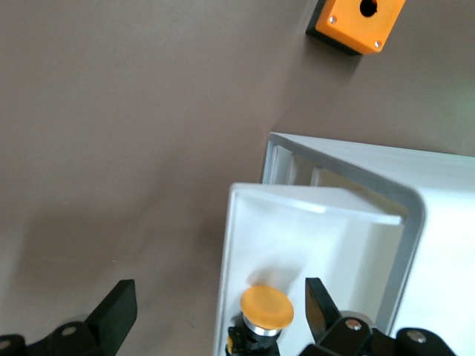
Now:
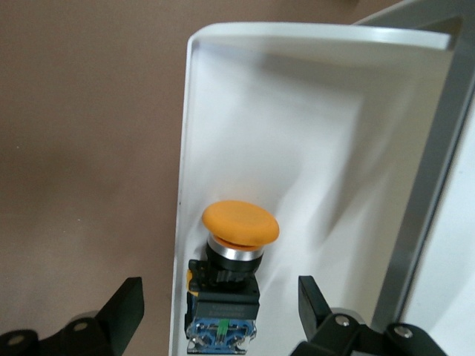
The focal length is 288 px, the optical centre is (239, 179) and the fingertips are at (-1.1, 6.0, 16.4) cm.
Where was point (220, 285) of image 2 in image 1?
[253, 351]
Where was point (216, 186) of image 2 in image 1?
[249, 277]
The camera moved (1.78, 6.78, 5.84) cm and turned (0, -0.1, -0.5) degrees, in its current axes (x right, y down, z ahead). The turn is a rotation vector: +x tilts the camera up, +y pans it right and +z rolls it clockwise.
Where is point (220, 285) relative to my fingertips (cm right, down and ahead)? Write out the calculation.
In image 1: (253, 351)
Lens distortion: small
With the camera's turn undone = (253, 351) rotated by (0, 0.1, 0.5) degrees = (252, 351)
Shift in y = 351 - 285 = 66 px
Pixels from centre = 351 - 179 = 172 px
Depth = (focal length × move down - pixels from centre × move ahead) / shift = (288 × 6.78 - 172 × 5.84) / 66 = (1952.64 - 1004.48) / 66 = 948.16 / 66 = 14.4 cm
Right of the camera = (x - centre x) × depth / focal length = (220 - 239) × 14.4 / 288 = -1.0 cm
Down from the camera = (y - centre y) × depth / focal length = (285 - 179) × 14.4 / 288 = 5.3 cm
From the fingertips = (right, down, depth) - fingertips = (-1.0, 5.3, 14.4) - (-1.1, 6.0, 16.4) = (0.1, -0.7, -2.0) cm
Between the fingers? yes
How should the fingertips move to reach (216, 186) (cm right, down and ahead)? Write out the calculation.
In image 1: (249, 277)
Lens distortion: small
With the camera's turn undone = (249, 277) rotated by (0, 0.1, 0.5) degrees = (249, 277)
Shift in y = 277 - 186 = 91 px
Pixels from centre = 277 - 179 = 98 px
Depth = (focal length × move down - pixels from centre × move ahead) / shift = (288 × 6.78 - 98 × 5.84) / 91 = (1952.64 - 572.32) / 91 = 1380.32 / 91 = 15.2 cm
Right of the camera = (x - centre x) × depth / focal length = (216 - 239) × 15.2 / 288 = -1.2 cm
Down from the camera = (y - centre y) × depth / focal length = (186 - 179) × 15.2 / 288 = 0.4 cm
From the fingertips = (right, down, depth) - fingertips = (-1.2, 0.4, 15.2) - (-1.1, 6.0, 16.4) = (-0.1, -5.6, -1.2) cm
Between the fingers? no
